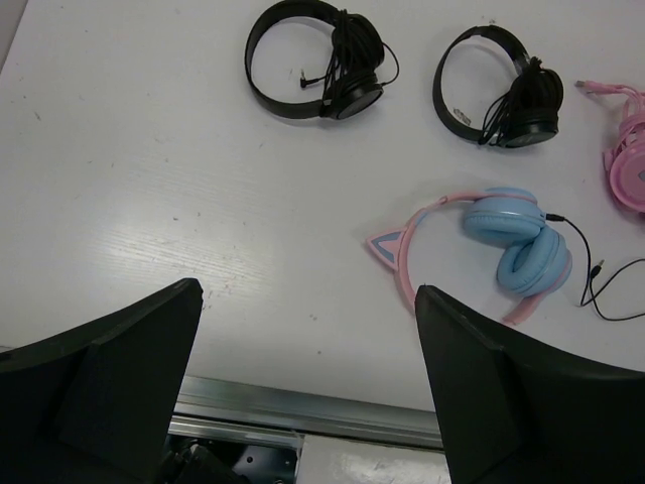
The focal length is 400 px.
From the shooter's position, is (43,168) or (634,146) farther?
(634,146)

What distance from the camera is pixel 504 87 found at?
1.834ft

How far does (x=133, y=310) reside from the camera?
111 mm

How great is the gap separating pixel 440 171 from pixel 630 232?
0.997 feet

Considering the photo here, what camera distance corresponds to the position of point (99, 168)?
1.412 ft

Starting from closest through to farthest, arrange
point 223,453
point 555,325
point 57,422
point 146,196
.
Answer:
point 57,422, point 223,453, point 146,196, point 555,325

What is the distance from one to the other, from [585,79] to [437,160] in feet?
0.956

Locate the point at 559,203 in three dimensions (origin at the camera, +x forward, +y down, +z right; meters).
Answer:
(0.548, -0.059, 0.331)

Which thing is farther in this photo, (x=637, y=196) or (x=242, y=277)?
(x=637, y=196)

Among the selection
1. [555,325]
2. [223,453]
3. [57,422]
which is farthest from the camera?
[555,325]

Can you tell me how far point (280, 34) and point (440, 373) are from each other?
0.494 metres

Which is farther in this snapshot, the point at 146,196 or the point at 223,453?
the point at 146,196

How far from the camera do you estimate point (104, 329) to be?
9.7 cm

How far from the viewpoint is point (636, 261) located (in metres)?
0.558

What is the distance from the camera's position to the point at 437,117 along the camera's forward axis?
0.529 m

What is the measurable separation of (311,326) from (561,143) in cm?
44.3

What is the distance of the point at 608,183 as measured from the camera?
0.571 m

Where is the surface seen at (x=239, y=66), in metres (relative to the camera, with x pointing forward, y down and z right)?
(0.482, -0.220, -0.102)

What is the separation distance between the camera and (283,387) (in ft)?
1.432

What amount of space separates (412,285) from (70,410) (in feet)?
1.435

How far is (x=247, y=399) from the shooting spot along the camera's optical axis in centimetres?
43.1

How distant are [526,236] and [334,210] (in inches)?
8.95

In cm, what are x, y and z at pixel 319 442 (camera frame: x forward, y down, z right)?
(42.9, 21.4, -0.3)
